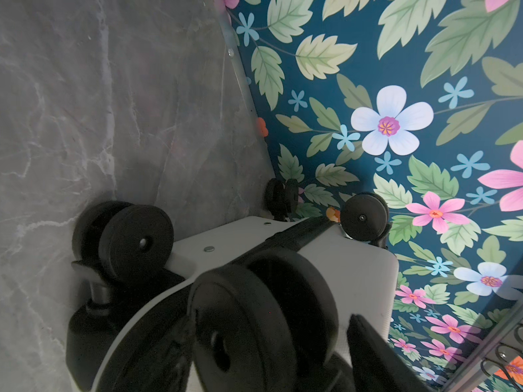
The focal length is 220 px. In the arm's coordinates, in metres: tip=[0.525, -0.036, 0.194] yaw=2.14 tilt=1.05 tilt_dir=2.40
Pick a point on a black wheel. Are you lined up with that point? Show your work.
Black wheel: pixel (138, 237)
Going straight down, the gripper lands at: (111, 254)
Gap right in the picture ~ 0.020 m
Gap up in the picture ~ 0.006 m
Picture right, in the arm's axes = (cos(yaw), sin(yaw)) = (cos(2.14), sin(2.14)) = (-0.539, 0.842)
Picture up, in the arm's axes = (-sin(yaw), cos(yaw)) = (-0.842, -0.539)
Move = gap right * picture right + gap up * picture up = 0.020 * (-0.539, 0.842) + 0.006 * (-0.842, -0.539) = (-0.016, 0.014) m
Target = tip + move = (0.525, -0.036) + (-0.016, 0.014) = (0.509, -0.022) m
Distance to move = sqrt((-0.016)**2 + 0.014**2) = 0.021 m
Lined up (within 0.02 m)? 0.021 >= 0.02, so no
